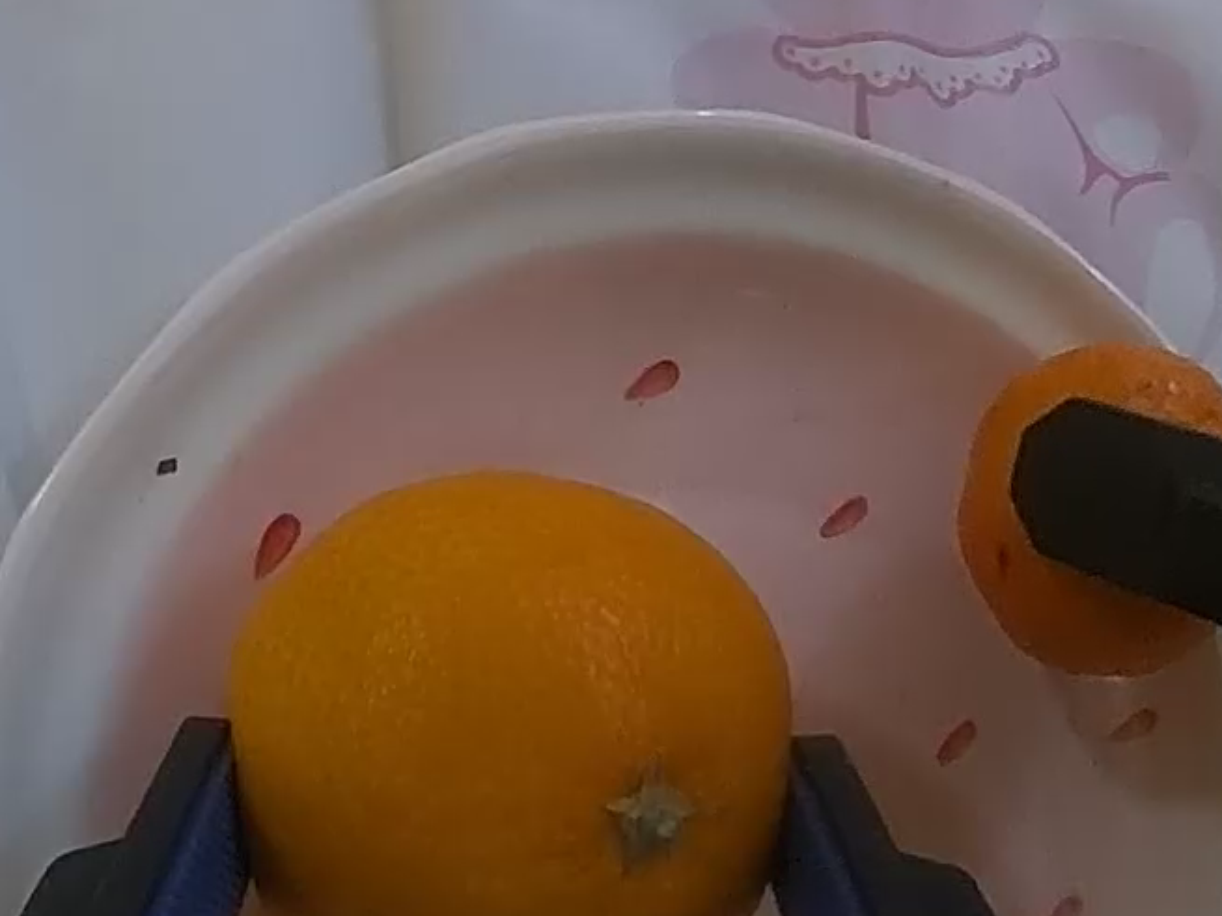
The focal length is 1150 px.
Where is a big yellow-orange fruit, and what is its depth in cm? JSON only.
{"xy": [504, 702], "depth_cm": 9.8}
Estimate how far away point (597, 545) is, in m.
0.109
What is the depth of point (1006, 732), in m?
0.166
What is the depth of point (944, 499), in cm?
16.9
